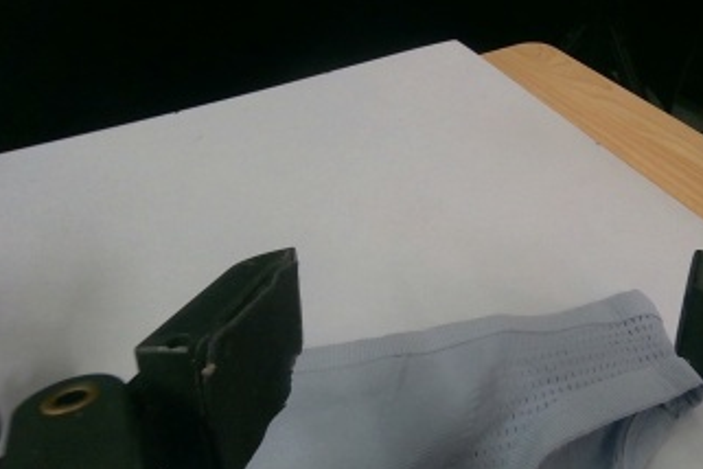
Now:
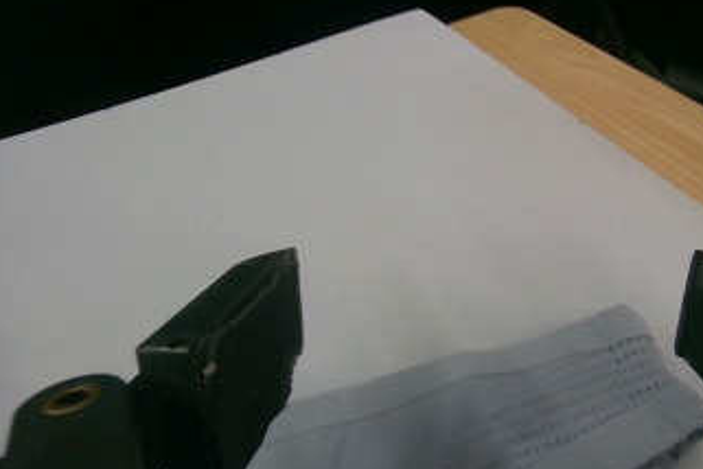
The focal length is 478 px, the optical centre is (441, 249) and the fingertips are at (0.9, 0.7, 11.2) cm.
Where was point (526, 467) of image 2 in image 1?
[551, 402]
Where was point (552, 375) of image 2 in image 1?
[575, 338]
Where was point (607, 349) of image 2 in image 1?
[622, 323]
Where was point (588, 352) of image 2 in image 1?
[605, 323]
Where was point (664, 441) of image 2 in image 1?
[665, 394]
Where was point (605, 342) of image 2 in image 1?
[620, 317]
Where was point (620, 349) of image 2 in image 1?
[633, 324]
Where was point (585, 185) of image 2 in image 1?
[600, 196]
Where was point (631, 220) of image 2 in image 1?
[640, 227]
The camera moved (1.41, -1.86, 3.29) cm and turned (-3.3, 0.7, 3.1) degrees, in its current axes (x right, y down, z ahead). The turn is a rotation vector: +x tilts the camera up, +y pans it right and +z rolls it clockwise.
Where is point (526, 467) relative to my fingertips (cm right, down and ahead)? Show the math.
In image 1: (551, 402)
Lens distortion: small
Without the rotation = (551, 402) rotated by (3.3, -0.7, -3.1) degrees = (550, 366)
Shift in y = 366 - 467 = -101 px
Pixels from centre = 366 - 249 = 117 px
Depth = (focal length * move down - pixels from centre * move ahead) / shift = (478 * (-1.86) - 117 * 3.29) / (-101) = (-889.08 - 384.93) / (-101) = -1274.01 / (-101) = 12.6 cm
Right of the camera = (x - centre x) * depth / focal length = (526 - 441) * 12.6 / 478 = 2.2 cm
Down from the camera = (y - centre y) * depth / focal length = (467 - 249) * 12.6 / 478 = 5.7 cm
Offset = (right, down, depth) - fingertips = (2.2, 5.7, 12.6) - (0.9, 0.7, 11.2) = (1.3, 5.0, 1.4) cm
Between the fingers? no
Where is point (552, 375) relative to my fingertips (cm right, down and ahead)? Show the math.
In image 1: (575, 338)
Lens distortion: small
Without the rotation = (575, 338) rotated by (3.3, -0.7, -3.1) degrees = (571, 302)
Shift in y = 302 - 375 = -73 px
Pixels from centre = 302 - 249 = 53 px
Depth = (focal length * move down - pixels from centre * move ahead) / shift = (478 * (-1.86) - 53 * 3.29) / (-73) = (-889.08 - 174.37) / (-73) = -1063.45 / (-73) = 14.6 cm
Right of the camera = (x - centre x) * depth / focal length = (552 - 441) * 14.6 / 478 = 3.4 cm
Down from the camera = (y - centre y) * depth / focal length = (375 - 249) * 14.6 / 478 = 3.8 cm
Offset = (right, down, depth) - fingertips = (3.4, 3.8, 14.6) - (0.9, 0.7, 11.2) = (2.5, 3.1, 3.4) cm
Between the fingers? no
